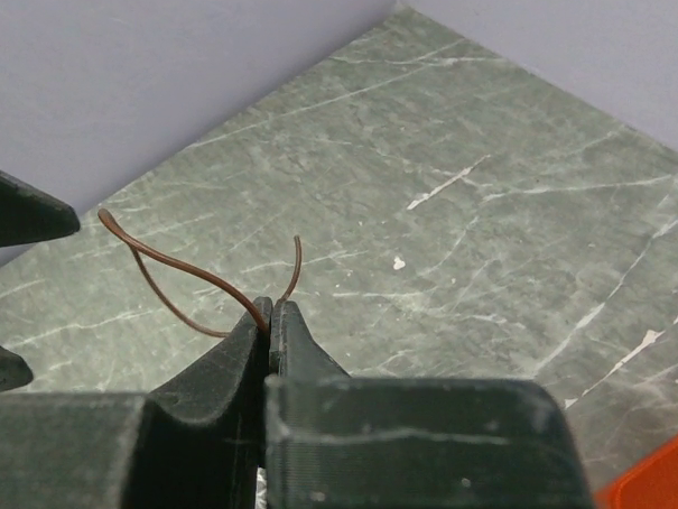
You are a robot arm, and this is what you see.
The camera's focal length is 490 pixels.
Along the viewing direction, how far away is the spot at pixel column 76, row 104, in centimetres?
53.1 centimetres
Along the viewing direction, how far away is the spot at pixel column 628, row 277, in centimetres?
42.5 centimetres
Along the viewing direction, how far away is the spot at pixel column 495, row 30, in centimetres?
58.6 centimetres
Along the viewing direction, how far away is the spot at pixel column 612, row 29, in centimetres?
46.7 centimetres
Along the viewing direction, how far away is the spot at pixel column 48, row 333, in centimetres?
51.1 centimetres
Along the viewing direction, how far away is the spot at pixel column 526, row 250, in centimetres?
45.6 centimetres
